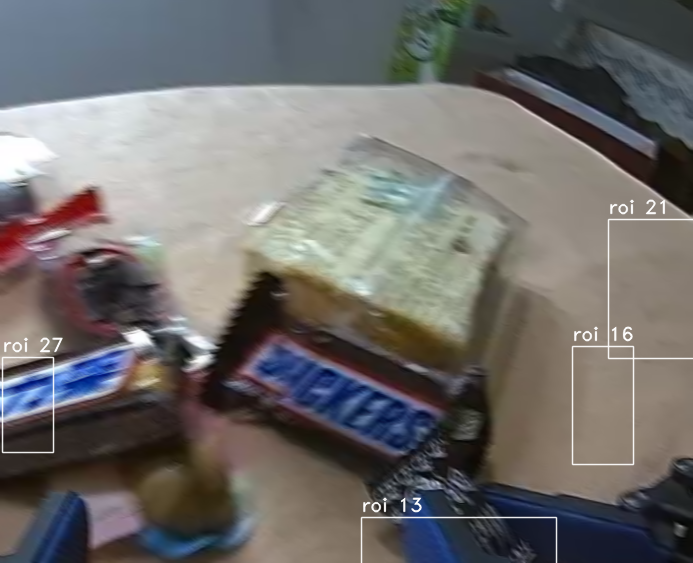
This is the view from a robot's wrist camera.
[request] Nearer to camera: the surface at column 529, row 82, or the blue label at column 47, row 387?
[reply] the blue label at column 47, row 387
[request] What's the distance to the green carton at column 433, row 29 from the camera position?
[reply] roughly 94.5 centimeters
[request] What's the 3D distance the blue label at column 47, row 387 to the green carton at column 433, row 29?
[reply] roughly 95.5 centimeters
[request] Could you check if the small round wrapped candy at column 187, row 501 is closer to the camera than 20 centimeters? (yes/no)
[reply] yes
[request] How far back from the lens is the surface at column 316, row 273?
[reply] roughly 18.3 centimeters
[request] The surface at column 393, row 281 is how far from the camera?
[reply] roughly 19.1 centimeters
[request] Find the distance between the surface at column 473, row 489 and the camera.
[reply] roughly 14.6 centimeters
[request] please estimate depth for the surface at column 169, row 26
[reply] roughly 74.3 centimeters
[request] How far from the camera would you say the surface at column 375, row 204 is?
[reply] roughly 22.0 centimeters
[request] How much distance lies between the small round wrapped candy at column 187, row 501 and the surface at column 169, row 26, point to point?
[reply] roughly 75.5 centimeters
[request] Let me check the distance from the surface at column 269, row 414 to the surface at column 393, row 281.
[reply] roughly 5.7 centimeters
